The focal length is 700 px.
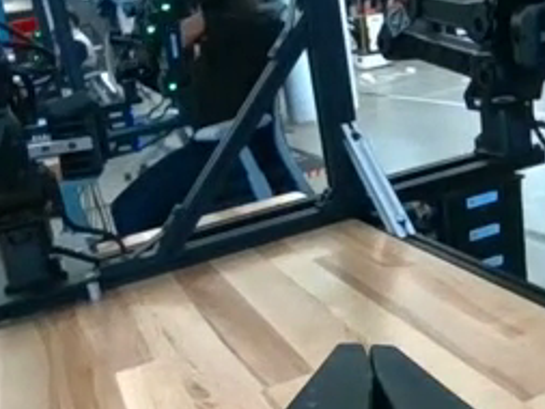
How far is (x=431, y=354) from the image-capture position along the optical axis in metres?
0.496

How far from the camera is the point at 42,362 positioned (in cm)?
61.5

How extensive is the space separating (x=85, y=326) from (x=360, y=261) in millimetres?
279

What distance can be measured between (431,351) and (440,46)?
0.616 meters

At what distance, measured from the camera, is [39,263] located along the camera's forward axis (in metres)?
0.734

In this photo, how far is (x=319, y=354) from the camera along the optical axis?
1.747 ft

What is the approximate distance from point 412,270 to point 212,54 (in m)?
1.516

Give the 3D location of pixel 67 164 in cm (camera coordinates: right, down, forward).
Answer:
(-16.7, -3.1, 58.8)

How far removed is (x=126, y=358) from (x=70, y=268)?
214 millimetres

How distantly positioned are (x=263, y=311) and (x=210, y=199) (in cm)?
20.0

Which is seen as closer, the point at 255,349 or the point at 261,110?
the point at 255,349

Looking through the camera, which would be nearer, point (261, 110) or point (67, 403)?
point (67, 403)

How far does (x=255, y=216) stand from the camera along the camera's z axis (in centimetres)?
86.2

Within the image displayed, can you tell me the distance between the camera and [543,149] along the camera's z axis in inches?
36.47

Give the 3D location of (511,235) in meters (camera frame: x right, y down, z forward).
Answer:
(0.324, 0.042, 0.926)

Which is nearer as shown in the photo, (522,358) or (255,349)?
(522,358)

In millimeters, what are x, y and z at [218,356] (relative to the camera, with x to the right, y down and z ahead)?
(-43, 124, 562)

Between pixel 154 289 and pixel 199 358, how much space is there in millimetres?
189

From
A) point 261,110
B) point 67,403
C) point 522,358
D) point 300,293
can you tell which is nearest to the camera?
point 522,358

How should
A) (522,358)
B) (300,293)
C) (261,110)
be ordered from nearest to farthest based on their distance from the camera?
1. (522,358)
2. (300,293)
3. (261,110)

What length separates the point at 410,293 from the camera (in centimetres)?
60.7

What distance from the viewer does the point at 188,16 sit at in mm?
2037

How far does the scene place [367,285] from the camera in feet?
2.103
